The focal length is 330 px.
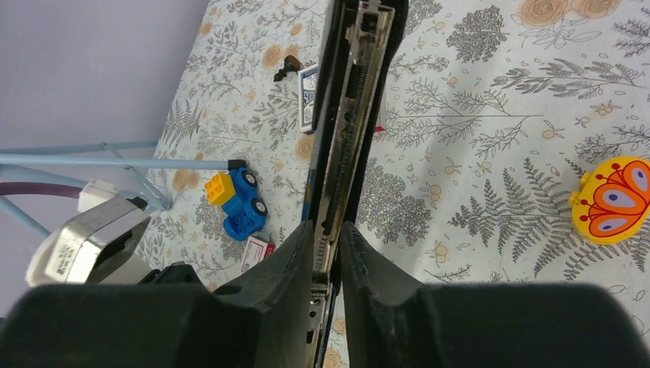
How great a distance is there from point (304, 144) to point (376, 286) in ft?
1.229

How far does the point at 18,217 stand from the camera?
0.440m

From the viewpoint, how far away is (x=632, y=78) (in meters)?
0.264

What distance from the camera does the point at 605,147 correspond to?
0.866ft

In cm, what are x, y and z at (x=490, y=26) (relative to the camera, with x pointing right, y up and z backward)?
(16.6, 16.5, -33.6)

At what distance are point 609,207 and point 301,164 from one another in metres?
0.314

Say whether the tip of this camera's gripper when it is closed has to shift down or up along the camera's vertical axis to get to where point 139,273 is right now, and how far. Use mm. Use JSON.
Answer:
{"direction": "down", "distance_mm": 38}

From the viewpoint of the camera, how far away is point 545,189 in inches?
11.05

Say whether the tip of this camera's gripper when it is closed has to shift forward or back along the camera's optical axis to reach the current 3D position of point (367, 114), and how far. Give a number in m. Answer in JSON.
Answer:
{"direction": "back", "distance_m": 0.019}

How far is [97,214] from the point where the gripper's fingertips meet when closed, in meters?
0.127

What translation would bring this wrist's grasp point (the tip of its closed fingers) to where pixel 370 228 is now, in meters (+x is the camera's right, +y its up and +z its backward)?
(0.047, -0.027, -0.214)

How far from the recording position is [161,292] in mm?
34

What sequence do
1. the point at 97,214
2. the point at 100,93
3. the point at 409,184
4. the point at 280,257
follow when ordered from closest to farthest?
the point at 280,257 → the point at 97,214 → the point at 409,184 → the point at 100,93

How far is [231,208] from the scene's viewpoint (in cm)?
44.3

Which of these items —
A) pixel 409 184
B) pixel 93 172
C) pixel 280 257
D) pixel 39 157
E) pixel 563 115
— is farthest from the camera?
pixel 93 172

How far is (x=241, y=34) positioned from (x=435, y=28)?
351 mm

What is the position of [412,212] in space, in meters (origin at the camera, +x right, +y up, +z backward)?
(0.087, -0.026, -0.340)

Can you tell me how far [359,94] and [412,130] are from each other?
24.7 cm

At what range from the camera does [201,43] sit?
25.26 inches

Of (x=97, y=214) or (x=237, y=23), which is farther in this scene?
(x=237, y=23)

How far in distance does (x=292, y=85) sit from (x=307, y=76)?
0.155ft

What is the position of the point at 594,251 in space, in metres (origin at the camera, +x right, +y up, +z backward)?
(0.207, -0.050, -0.255)

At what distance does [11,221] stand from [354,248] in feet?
2.323

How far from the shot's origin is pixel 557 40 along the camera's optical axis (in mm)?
299

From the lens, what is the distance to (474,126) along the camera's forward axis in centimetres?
32.4

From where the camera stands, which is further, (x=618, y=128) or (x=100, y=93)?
(x=100, y=93)

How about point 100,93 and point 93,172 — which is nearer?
point 93,172
